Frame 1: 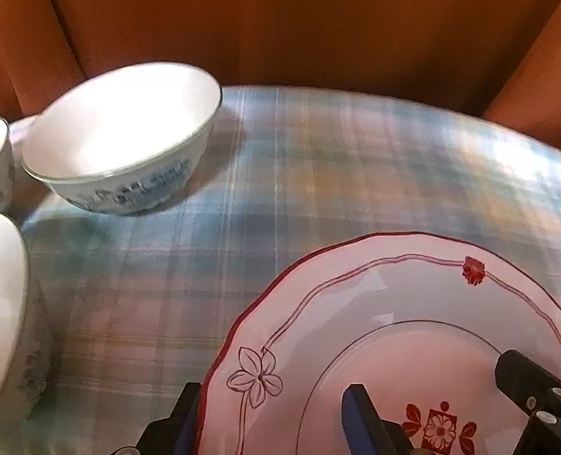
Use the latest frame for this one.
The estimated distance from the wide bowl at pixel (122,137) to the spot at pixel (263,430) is 21.5cm.
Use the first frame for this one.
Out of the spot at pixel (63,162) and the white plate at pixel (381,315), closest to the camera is the white plate at pixel (381,315).
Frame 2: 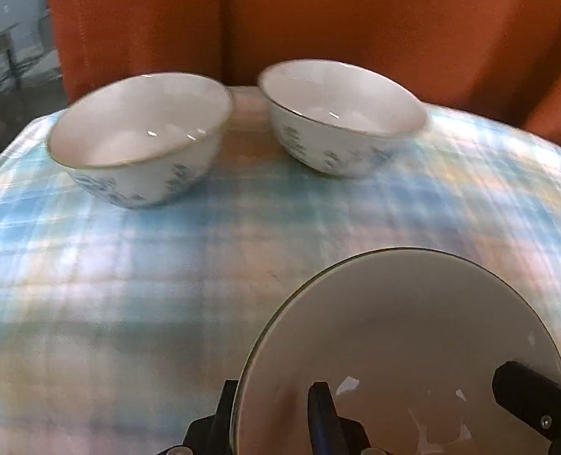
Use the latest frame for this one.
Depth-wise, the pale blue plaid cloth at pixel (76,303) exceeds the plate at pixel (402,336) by 5.4cm.
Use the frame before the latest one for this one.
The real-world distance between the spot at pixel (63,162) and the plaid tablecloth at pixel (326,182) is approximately 18.4cm.
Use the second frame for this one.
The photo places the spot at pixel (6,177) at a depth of 25.4cm.
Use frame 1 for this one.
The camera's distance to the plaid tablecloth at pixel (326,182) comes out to 24.6cm.
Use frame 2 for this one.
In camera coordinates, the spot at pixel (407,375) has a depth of 12.2cm.
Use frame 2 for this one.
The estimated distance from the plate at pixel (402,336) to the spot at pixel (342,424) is 5.3cm.
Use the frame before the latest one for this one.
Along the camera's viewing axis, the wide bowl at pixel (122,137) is 22.4cm out.
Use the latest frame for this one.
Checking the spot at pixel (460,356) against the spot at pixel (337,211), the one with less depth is the spot at pixel (460,356).
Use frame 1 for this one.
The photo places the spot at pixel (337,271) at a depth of 13.1cm.
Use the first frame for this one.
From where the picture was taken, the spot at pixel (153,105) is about 22.0cm away.
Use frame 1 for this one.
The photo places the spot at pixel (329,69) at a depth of 31.3cm.
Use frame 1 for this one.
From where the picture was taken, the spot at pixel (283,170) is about 25.0cm away.
